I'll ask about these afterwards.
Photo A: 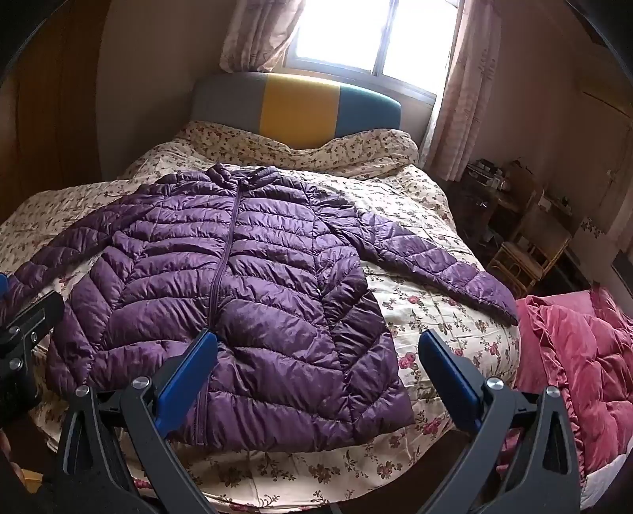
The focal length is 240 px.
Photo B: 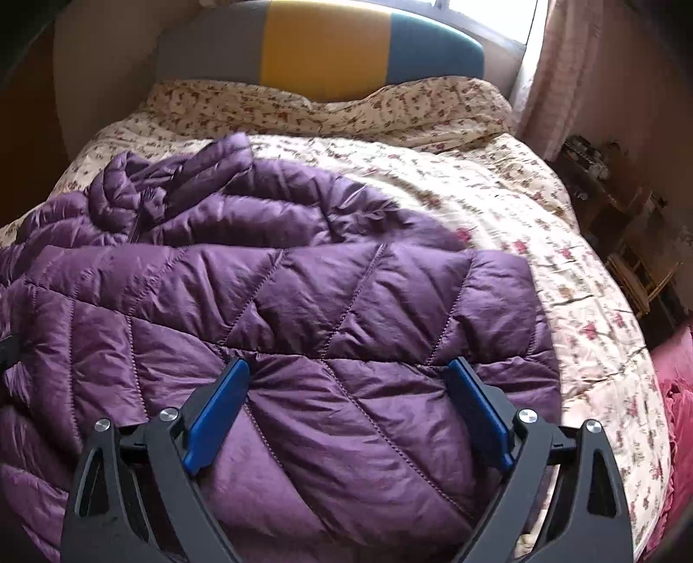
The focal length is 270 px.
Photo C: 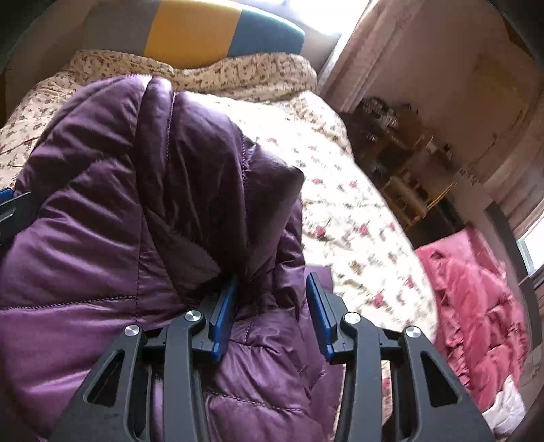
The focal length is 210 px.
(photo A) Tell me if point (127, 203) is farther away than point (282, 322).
yes
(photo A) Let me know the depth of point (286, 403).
about 19.8 cm
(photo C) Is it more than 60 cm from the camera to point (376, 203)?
no
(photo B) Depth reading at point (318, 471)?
about 7.8 cm
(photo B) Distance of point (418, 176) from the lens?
about 40.4 cm
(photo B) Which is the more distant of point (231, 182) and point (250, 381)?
point (231, 182)
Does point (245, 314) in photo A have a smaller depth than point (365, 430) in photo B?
no
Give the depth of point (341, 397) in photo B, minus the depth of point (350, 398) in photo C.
5.7 cm
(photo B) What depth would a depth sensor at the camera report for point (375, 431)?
about 8.9 cm
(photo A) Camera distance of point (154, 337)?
about 20.3 cm
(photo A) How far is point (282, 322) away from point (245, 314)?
about 4.1 cm
